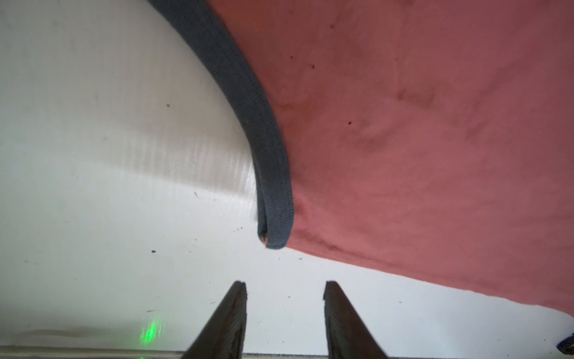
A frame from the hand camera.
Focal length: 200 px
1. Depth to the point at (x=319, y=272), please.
Somewhere near 16.7 cm.
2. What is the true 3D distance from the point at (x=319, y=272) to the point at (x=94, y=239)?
Somewhere around 16.1 cm.
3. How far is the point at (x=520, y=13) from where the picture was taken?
Around 9.6 cm.
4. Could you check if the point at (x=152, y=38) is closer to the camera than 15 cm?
yep
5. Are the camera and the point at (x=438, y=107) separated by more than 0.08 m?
yep
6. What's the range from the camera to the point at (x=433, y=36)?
Depth: 9.7 cm.
